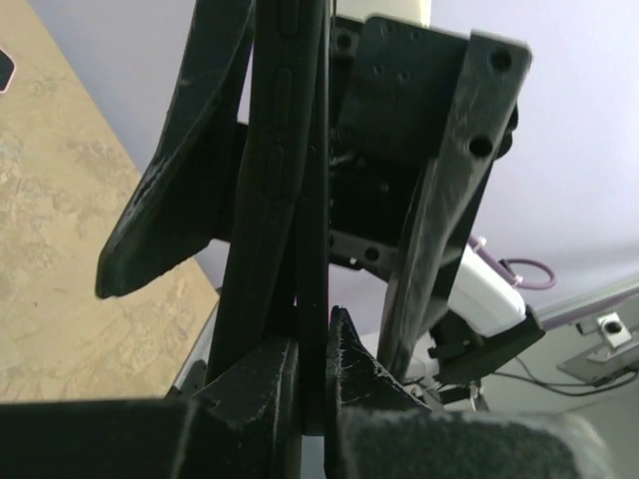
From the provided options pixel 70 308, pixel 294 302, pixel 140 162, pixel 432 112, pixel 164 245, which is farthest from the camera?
pixel 140 162

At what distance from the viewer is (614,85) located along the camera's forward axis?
2.159 ft

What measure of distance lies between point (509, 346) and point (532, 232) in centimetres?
37.3

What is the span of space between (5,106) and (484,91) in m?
0.573

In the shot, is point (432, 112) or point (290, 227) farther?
point (432, 112)

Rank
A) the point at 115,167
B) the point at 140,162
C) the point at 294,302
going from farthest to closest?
1. the point at 140,162
2. the point at 115,167
3. the point at 294,302

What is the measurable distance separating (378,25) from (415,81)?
0.080 ft

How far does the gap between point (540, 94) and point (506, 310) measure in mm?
430

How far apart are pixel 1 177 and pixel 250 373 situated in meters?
0.513

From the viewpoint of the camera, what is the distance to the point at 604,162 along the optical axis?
2.287 feet

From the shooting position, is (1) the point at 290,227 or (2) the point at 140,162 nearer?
(1) the point at 290,227

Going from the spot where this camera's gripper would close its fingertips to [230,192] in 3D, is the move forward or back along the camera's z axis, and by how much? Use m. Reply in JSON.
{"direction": "forward", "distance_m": 0.028}

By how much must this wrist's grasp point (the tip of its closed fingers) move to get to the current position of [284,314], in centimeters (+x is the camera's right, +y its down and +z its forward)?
(-0.8, -0.6, -3.8)

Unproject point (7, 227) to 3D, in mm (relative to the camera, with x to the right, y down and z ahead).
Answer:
(-320, -13, 452)

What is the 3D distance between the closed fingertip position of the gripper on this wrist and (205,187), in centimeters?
5.8

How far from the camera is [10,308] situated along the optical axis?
1.376 feet

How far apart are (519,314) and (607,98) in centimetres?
46.5

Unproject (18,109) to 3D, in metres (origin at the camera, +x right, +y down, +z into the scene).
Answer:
(-0.363, -0.157, 0.532)

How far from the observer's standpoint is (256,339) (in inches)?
4.16

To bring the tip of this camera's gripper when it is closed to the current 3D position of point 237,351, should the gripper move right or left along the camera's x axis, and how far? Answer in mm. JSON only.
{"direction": "left", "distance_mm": 19}

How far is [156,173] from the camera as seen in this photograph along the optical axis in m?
0.123

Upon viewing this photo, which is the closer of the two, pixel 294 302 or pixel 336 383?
pixel 336 383

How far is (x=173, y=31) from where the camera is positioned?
660 mm

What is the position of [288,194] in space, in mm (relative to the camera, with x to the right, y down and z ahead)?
(-7, -10, 97)

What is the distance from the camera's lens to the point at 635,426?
8.236 ft

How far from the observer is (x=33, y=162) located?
520 mm

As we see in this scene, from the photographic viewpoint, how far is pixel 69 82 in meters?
0.643
